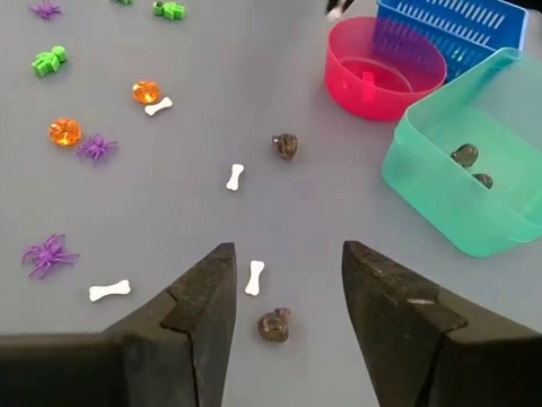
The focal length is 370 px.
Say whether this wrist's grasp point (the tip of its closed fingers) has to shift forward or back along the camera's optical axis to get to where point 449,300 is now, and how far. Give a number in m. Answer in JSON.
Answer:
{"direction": "back", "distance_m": 0.039}

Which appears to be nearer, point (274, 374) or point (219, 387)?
point (219, 387)

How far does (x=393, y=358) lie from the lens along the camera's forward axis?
7.6 centimetres

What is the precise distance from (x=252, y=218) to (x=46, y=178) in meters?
0.16

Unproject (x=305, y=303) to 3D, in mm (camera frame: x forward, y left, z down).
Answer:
(253, -23, 69)

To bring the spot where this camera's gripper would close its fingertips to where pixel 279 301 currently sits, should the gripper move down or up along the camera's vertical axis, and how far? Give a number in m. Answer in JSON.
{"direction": "down", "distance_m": 0.049}

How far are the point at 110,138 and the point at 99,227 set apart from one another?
85mm

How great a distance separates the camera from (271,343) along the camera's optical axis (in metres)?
0.23

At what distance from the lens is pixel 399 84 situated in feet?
1.32

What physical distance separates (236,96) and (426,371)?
0.32m

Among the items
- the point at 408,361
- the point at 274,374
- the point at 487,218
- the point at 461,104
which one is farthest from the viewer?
the point at 461,104

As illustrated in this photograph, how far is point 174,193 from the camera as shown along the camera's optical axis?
0.28 meters

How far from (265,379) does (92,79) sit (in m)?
0.30

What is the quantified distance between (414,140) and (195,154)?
0.17 meters

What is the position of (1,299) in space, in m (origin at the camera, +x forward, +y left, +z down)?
(0.219, 0.169, 0.060)

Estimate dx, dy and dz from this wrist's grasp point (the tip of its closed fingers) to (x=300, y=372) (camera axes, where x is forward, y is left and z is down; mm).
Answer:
(119, -13, 87)

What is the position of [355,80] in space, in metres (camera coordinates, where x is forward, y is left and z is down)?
(0.330, -0.075, -0.110)

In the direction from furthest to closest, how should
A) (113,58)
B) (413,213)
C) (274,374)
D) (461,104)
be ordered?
(461,104), (113,58), (413,213), (274,374)

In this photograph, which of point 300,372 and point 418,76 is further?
point 418,76

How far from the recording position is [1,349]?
34mm

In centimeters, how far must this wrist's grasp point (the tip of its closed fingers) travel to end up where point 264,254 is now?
15.9

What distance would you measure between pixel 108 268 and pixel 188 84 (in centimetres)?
19.5

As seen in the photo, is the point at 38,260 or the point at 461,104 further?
the point at 461,104

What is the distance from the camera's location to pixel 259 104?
0.35 metres

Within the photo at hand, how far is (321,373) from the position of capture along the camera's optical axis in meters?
0.23

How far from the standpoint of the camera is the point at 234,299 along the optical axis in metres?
0.10

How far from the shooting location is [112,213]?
264 mm
